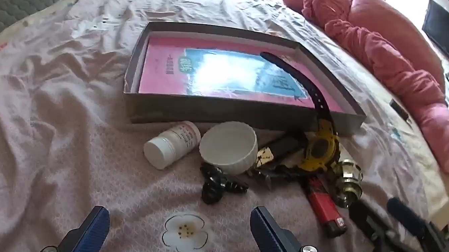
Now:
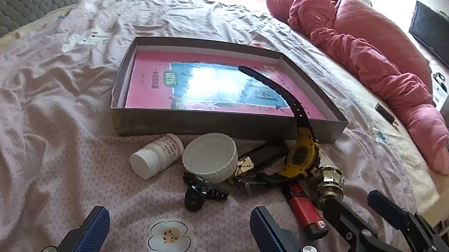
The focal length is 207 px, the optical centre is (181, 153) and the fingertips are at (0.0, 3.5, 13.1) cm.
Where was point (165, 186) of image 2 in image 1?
[181, 176]
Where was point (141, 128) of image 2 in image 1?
[156, 115]
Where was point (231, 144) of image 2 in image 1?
[251, 134]
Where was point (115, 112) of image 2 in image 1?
[128, 98]
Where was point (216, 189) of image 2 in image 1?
[235, 182]
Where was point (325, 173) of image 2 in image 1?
[345, 168]
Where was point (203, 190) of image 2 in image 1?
[222, 182]
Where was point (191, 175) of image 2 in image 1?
[209, 166]
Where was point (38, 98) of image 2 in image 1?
[47, 84]
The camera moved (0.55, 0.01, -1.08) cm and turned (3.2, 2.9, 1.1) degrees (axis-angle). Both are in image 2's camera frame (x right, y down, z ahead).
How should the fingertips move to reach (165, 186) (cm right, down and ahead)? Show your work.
Same point in image 1: (181, 176)
Lens distortion: small
Without the rotation = (181, 176) rotated by (-3.2, -2.9, -1.1) degrees = (171, 188)
Parallax in x = 171 - 165 = 6 px, too small to triangulate
Depth by eye: about 17.2 cm
Right of the camera = (x - centre x) * depth / focal length = (165 - 181) * 17.2 / 207 = -1.3 cm
Down from the camera = (y - centre y) * depth / focal length = (186 - 153) * 17.2 / 207 = 2.7 cm
Offset = (right, down, depth) - fingertips = (-1.3, 2.7, 17.2) - (0.0, 3.5, 13.1) = (-1.3, -0.8, 4.1) cm
Between the fingers? no
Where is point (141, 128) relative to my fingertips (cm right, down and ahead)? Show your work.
Same point in image 1: (156, 115)
Lens distortion: small
Without the rotation = (156, 115) rotated by (-3.2, -2.9, -1.1) degrees = (145, 127)
Parallax in x = 145 - 141 = 4 px, too small to triangulate
Depth by eye: about 19.7 cm
Right of the camera = (x - centre x) * depth / focal length = (141 - 181) * 19.7 / 207 = -3.8 cm
Down from the camera = (y - centre y) * depth / focal length = (128 - 153) * 19.7 / 207 = -2.4 cm
Offset = (right, down, depth) - fingertips = (-3.8, -2.4, 19.7) - (0.0, 3.5, 13.1) = (-3.8, -5.9, 6.6) cm
Between the fingers? no
